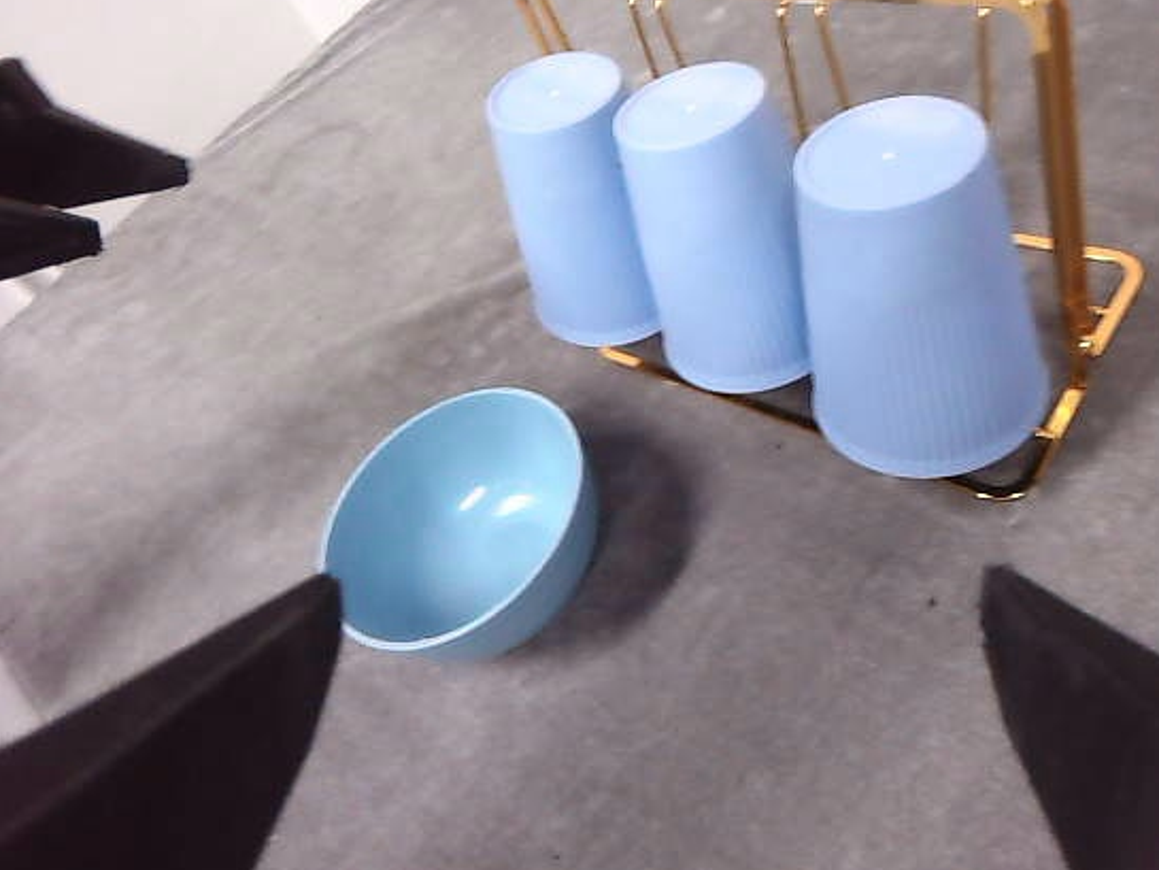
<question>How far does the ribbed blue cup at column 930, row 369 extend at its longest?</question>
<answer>I'd say 12.4 cm.</answer>
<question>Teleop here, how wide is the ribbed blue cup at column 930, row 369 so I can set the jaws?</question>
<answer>Somewhere near 6.6 cm.</answer>
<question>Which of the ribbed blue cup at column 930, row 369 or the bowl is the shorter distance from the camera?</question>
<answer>Should be the ribbed blue cup.</answer>
